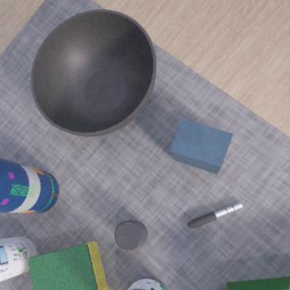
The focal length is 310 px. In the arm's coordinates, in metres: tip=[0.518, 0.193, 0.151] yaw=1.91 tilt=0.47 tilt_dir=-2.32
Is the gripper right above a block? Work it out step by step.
Block: at (200, 146)
Where the gripper would land: (175, 234)
Offset right in the picture ≈ 0.029 m
Offset up in the picture ≈ 0.086 m
Picture right, in the arm's axes = (cos(yaw), sin(yaw)) = (cos(1.91), sin(1.91)) = (-0.333, 0.943)
Picture up, in the arm's axes = (-sin(yaw), cos(yaw)) = (-0.943, -0.333)
Move = offset right × picture right + offset up × picture up = 0.029 × (-0.333, 0.943) + 0.086 × (-0.943, -0.333) = (-0.091, -0.001) m
Target = tip + move = (0.518, 0.193) + (-0.091, -0.001) = (0.427, 0.192) m
Length of the move = √((-0.091)² + (-0.001)²) = 0.091 m
Lined up (within 0.02 m)? 0.091 ≥ 0.02, so no
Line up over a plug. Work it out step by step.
Plug: at (213, 216)
Where the gripper would land: (175, 234)
Offset right in the picture ≈ 0.041 m
Offset up in the picture ≈ 0.020 m
Picture right, in the arm's axes = (cos(yaw), sin(yaw)) = (cos(1.91), sin(1.91)) = (-0.333, 0.943)
Picture up, in the arm's axes = (-sin(yaw), cos(yaw)) = (-0.943, -0.333)
Move = offset right × picture right + offset up × picture up = 0.041 × (-0.333, 0.943) + 0.020 × (-0.943, -0.333) = (-0.033, 0.032) m
Target = tip + move = (0.518, 0.193) + (-0.033, 0.032) = (0.485, 0.225) m
Length of the move = √((-0.033)² + 0.032²) = 0.046 m
Lined up to begin with (within 0.02 m)? 0.046 ≥ 0.02, so no
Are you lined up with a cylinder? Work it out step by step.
Cylinder: at (130, 234)
Where the gripper would land: (175, 234)
Offset right in the picture ≈ -0.042 m
Offset up in the picture ≈ 0.001 m
Picture right, in the arm's axes = (cos(yaw), sin(yaw)) = (cos(1.91), sin(1.91)) = (-0.333, 0.943)
Picture up, in the arm's axes = (-sin(yaw), cos(yaw)) = (-0.943, -0.333)
Move = offset right × picture right + offset up × picture up = -0.042 × (-0.333, 0.943) + 0.001 × (-0.943, -0.333) = (0.013, -0.040) m
Target = tip + move = (0.518, 0.193) + (0.013, -0.040) = (0.531, 0.153) m
Length of the move = √(0.013² + (-0.040)²) = 0.042 m
Lined up (within 0.02 m)? 0.042 ≥ 0.02, so no
